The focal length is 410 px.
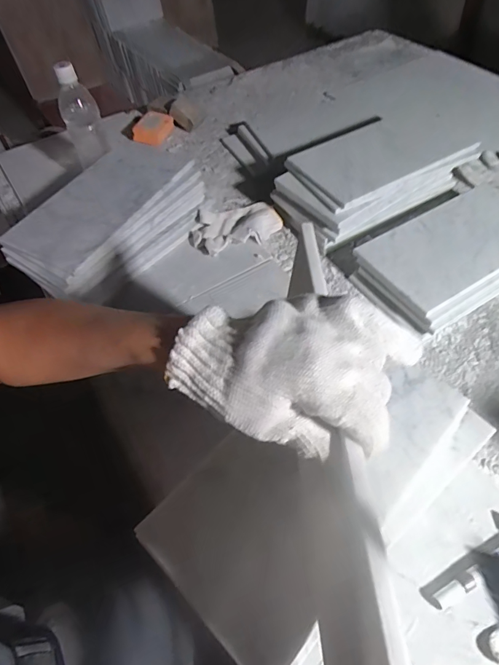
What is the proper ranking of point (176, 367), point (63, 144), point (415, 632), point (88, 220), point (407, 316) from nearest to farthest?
point (176, 367) < point (415, 632) < point (407, 316) < point (88, 220) < point (63, 144)

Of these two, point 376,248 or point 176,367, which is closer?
point 176,367

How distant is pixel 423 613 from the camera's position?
39.4cm

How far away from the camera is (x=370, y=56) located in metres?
1.143

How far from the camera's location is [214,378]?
0.775 ft

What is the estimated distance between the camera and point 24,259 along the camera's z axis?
60.9 cm

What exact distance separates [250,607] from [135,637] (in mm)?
261

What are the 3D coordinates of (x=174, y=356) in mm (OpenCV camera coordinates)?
(-44, 14, 241)

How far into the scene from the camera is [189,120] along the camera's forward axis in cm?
92.2

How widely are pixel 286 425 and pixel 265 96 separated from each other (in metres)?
1.031

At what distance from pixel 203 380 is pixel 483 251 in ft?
1.841

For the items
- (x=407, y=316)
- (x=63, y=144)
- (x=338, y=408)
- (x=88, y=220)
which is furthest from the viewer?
(x=63, y=144)

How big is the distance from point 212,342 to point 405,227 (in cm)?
52.4

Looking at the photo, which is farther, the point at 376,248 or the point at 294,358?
the point at 376,248

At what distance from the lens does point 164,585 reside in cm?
51.0

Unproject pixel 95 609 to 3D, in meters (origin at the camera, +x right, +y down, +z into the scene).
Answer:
(-0.188, 0.339, 0.498)

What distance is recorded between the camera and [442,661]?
1.231 ft

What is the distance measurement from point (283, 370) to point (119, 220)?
49.9cm

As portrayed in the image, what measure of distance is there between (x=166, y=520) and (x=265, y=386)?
0.202m

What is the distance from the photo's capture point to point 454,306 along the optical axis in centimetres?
57.5

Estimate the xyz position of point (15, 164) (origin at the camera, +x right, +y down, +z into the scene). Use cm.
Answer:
(-51.2, -36.7, 88.9)

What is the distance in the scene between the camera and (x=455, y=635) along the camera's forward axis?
1.264 feet

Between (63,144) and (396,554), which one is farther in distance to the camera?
(63,144)
